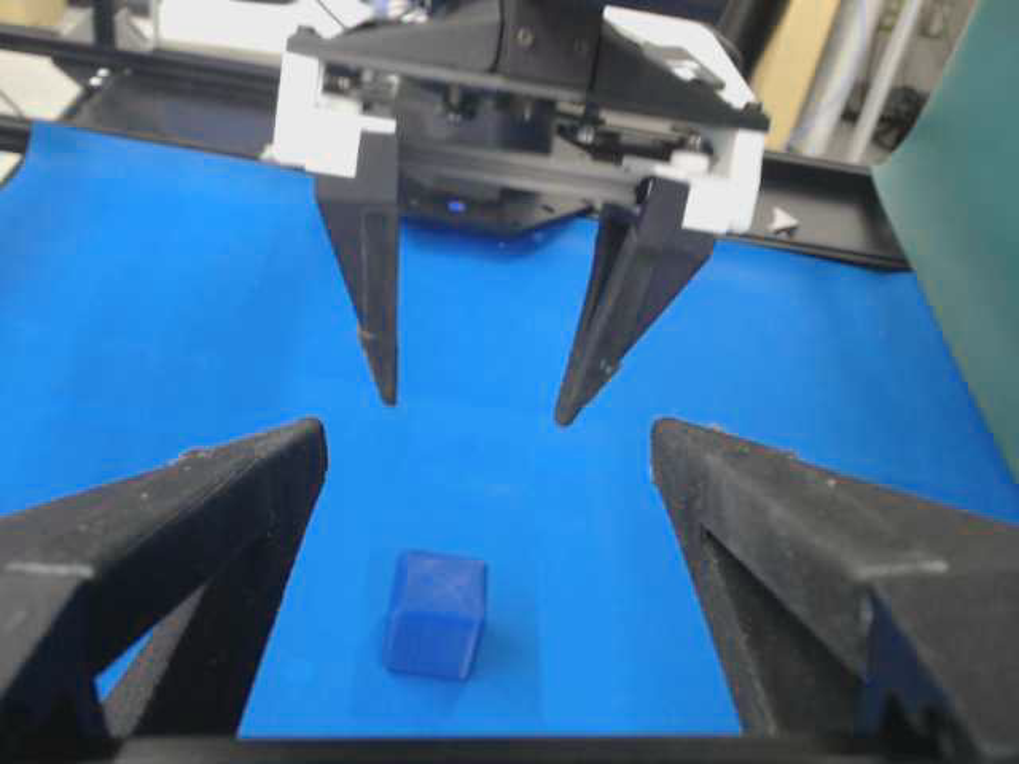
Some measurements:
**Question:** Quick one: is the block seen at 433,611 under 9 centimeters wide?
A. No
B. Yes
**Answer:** B. Yes

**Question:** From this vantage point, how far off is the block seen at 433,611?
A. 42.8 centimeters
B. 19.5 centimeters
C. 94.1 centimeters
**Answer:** A. 42.8 centimeters

